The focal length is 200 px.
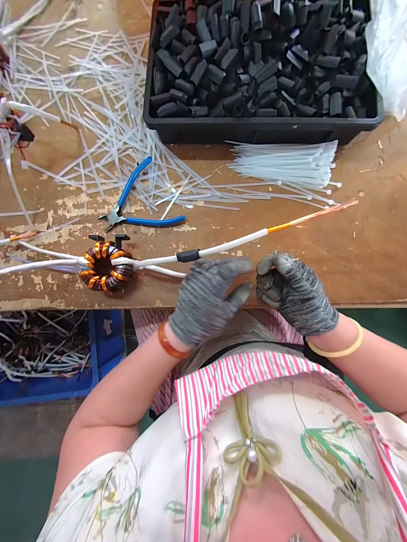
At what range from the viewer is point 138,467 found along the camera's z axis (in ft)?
0.704

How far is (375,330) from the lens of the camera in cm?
105.3

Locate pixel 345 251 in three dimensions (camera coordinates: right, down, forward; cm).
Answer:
(24.2, -3.3, 34.4)

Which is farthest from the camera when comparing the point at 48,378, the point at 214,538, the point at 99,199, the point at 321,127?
the point at 48,378

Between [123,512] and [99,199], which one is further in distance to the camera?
[99,199]

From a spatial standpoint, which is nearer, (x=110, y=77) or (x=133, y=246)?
(x=133, y=246)

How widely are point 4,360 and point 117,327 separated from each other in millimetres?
423

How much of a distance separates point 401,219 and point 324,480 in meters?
0.400

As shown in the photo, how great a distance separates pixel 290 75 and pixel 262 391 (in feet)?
1.522

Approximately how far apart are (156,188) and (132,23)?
36.5cm

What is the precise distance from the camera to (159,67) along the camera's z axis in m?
0.316

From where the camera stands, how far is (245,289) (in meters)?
0.278

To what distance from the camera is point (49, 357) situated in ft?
2.807

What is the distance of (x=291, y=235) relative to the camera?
35.5cm

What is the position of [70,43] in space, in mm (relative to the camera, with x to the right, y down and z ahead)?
(-275, -472, 418)

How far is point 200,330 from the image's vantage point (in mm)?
269

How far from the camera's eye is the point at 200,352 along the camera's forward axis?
1.384ft

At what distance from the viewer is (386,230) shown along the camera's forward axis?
1.140ft

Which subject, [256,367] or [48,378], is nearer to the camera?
[256,367]

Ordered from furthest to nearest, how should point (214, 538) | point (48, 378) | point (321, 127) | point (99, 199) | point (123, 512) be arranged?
point (48, 378), point (99, 199), point (321, 127), point (123, 512), point (214, 538)

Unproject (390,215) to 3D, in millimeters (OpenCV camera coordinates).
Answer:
(323, -95, 348)

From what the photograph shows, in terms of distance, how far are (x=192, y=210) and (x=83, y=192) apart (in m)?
0.209

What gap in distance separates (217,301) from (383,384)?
0.249 meters
